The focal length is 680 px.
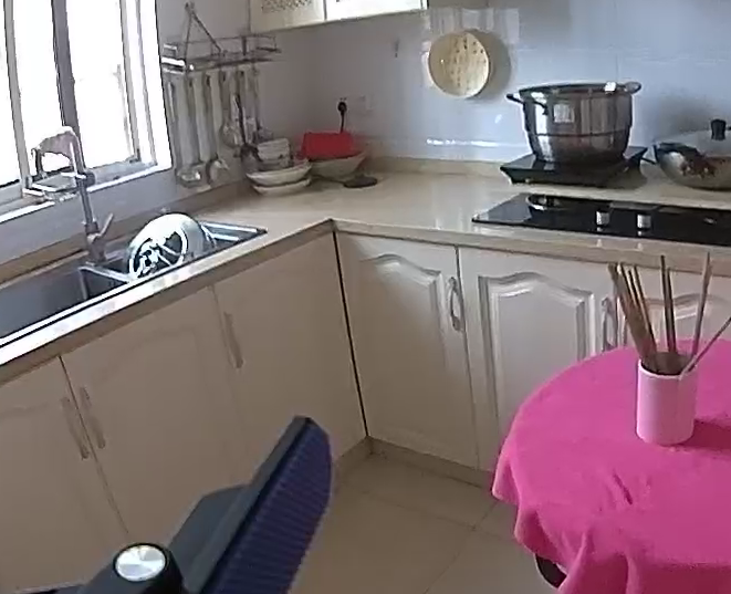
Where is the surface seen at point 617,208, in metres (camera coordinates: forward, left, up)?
(1.518, -0.591, 0.208)

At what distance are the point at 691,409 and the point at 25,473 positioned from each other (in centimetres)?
121.6

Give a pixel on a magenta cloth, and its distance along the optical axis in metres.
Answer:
(702, 503), 0.708 metres

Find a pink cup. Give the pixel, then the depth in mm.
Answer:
[666,398], 812 mm

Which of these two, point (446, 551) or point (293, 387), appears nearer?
point (446, 551)

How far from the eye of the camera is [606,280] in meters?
1.393

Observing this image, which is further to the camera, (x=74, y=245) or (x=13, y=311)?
(x=74, y=245)

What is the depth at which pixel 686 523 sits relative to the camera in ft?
2.246

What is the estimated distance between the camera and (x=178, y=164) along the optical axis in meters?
2.083

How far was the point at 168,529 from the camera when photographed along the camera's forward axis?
152.9 centimetres

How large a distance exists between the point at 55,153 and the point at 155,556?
1705mm

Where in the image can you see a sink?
(94,282)

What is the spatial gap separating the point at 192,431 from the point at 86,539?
1.223 ft

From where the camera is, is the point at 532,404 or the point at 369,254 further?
the point at 369,254

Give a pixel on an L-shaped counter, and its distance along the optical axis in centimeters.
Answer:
[426, 216], 175.8 centimeters

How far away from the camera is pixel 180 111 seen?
6.751ft

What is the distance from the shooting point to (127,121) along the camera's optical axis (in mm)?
2041

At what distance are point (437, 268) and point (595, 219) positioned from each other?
1.355 ft

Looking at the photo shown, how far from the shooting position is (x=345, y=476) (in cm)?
202.2

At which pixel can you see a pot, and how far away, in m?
(575, 122), 1.510 m

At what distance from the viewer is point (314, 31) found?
2376mm

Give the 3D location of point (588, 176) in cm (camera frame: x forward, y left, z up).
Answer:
(152.8, -52.3, 28.5)
